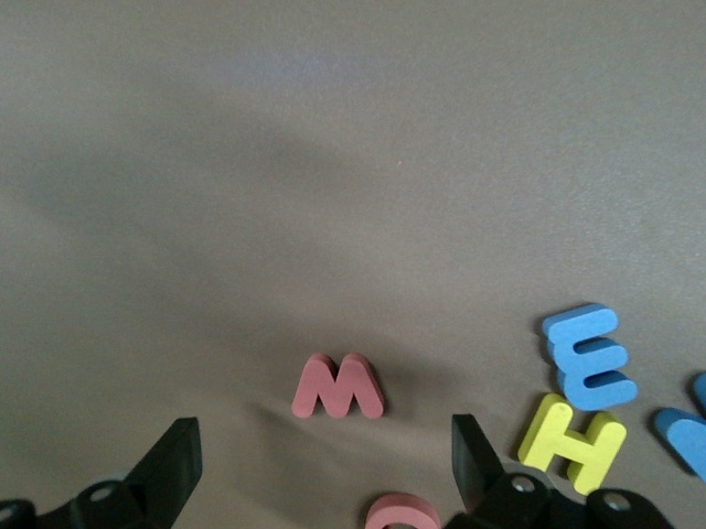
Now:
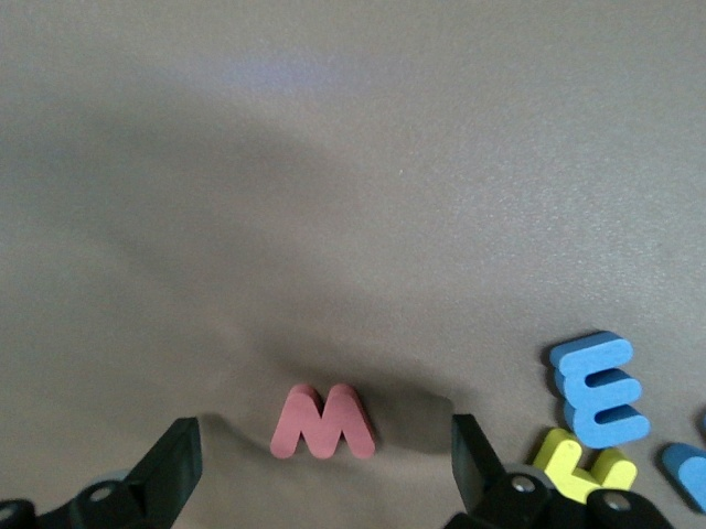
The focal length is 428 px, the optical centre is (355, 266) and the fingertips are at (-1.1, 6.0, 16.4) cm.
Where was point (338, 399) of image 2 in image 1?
[350, 366]
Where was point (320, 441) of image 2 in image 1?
[335, 403]
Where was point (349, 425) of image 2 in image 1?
[360, 390]
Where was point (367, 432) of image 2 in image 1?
[377, 396]
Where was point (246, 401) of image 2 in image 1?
[270, 368]
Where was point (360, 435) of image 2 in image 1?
[369, 399]
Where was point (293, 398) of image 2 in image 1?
[311, 365]
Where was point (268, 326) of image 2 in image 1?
[287, 304]
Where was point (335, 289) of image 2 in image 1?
[346, 269]
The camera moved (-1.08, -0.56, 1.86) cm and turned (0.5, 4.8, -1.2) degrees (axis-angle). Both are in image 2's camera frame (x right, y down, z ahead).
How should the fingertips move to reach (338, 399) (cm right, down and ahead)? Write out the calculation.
Match in image 1: (350, 366)
Lens distortion: small
With the camera's turn undone = (350, 366) rotated by (-0.5, -4.8, 1.2) degrees = (312, 370)
Parallax in y = 370 - 399 = -29 px
Pixels from centre = 370 - 266 = 104 px
Depth = (focal length × move down - pixels from centre × move ahead) / parallax = (428 × (-0.56) - 104 × 1.86) / (-29) = (-239.68 - 193.44) / (-29) = -433.12 / (-29) = 14.9 cm
Right of the camera = (x - centre x) × depth / focal length = (338 - 355) × 14.9 / 428 = -0.6 cm
Down from the camera = (y - centre y) × depth / focal length = (399 - 266) × 14.9 / 428 = 4.6 cm
Offset = (right, down, depth) - fingertips = (-0.6, 4.6, 14.9) - (-1.1, 6.0, 16.4) = (0.5, -1.4, -1.5) cm
Is that point where the fingertips would close? maybe
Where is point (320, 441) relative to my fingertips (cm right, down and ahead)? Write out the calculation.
Match in image 1: (335, 403)
Lens distortion: small
With the camera's turn undone = (335, 403) rotated by (-0.5, -4.8, 1.2) degrees = (296, 407)
Parallax in y = 407 - 441 = -34 px
Pixels from centre = 407 - 266 = 141 px
Depth = (focal length × move down - pixels from centre × move ahead) / parallax = (428 × (-0.56) - 141 × 1.86) / (-34) = (-239.68 - 262.26) / (-34) = -501.94 / (-34) = 14.8 cm
Right of the camera = (x - centre x) × depth / focal length = (320 - 355) × 14.8 / 428 = -1.2 cm
Down from the camera = (y - centre y) × depth / focal length = (441 - 266) × 14.8 / 428 = 6.1 cm
Offset = (right, down, depth) - fingertips = (-1.2, 6.1, 14.8) - (-1.1, 6.0, 16.4) = (-0.1, 0.1, -1.6) cm
Is that point where the fingertips would close? yes
